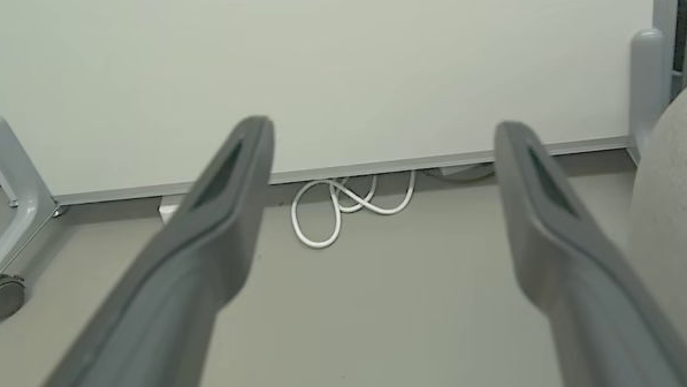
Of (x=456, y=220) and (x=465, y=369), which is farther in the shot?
(x=456, y=220)

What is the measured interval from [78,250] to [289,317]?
0.42 meters

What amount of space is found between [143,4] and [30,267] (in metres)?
0.49

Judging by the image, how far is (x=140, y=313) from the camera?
0.07 m

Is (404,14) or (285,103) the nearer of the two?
(404,14)

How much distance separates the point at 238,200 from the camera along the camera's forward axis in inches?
3.48

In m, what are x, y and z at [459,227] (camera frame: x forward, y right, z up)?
(0.810, 0.165, -0.049)

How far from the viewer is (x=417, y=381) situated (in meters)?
0.65

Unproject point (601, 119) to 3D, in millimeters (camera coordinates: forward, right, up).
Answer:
(740, 352, 99)

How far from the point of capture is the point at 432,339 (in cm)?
68.1

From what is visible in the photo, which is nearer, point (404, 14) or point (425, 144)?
point (404, 14)

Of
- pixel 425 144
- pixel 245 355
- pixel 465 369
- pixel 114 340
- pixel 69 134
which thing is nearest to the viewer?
pixel 114 340

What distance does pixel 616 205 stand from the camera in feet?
2.54

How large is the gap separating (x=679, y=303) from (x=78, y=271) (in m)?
0.84

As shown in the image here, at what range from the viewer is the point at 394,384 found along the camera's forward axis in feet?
2.13

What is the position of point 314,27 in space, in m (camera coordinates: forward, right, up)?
(0.707, -0.039, 0.213)

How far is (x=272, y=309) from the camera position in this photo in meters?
0.78

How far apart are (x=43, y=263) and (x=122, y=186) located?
0.593 ft

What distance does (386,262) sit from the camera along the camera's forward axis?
790 mm

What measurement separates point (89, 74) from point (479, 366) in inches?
25.30

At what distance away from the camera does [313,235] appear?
86.7 cm

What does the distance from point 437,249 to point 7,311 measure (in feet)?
2.06

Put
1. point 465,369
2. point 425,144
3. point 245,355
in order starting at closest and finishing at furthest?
1. point 465,369
2. point 245,355
3. point 425,144
